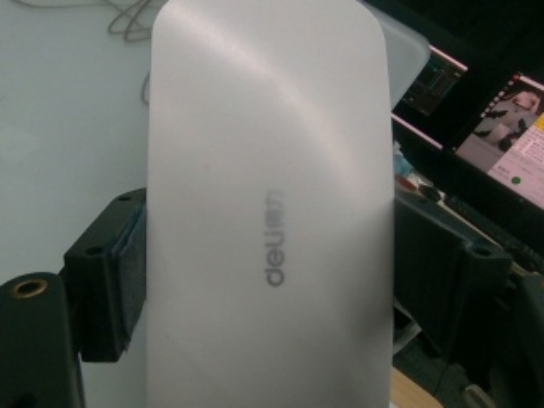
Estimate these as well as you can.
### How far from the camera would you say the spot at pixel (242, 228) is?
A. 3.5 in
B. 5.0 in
A

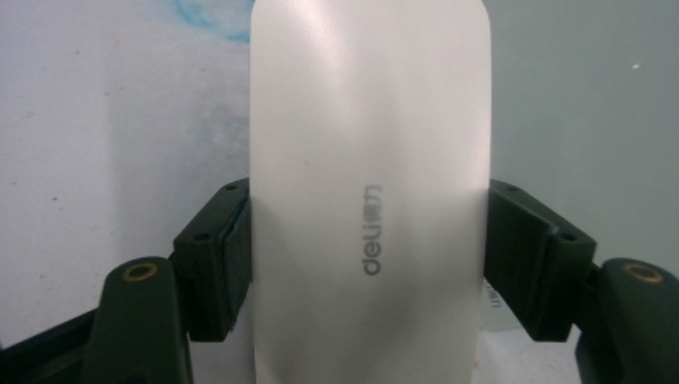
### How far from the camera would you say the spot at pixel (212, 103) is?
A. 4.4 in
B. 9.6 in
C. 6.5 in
C

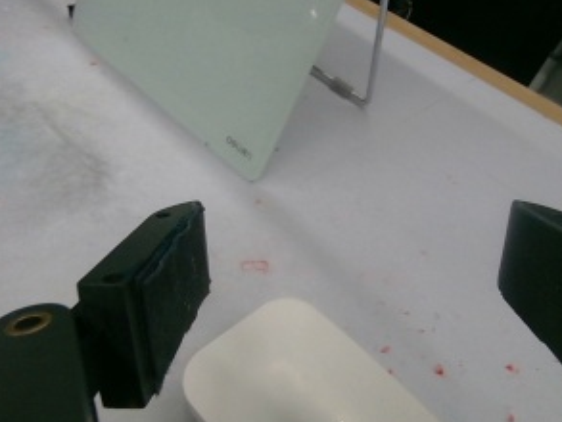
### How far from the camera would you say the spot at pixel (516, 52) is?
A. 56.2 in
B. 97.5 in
A

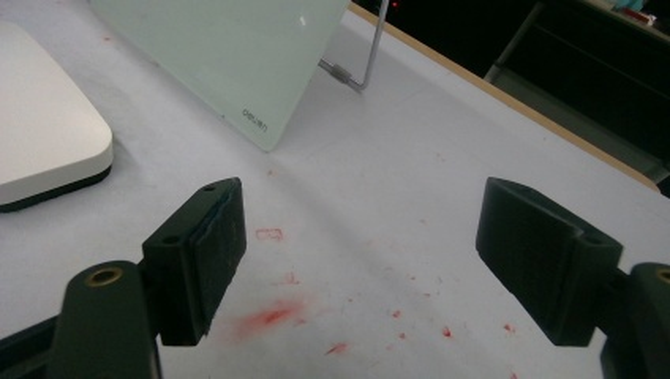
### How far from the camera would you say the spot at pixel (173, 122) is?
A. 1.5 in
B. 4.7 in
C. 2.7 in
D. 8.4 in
D

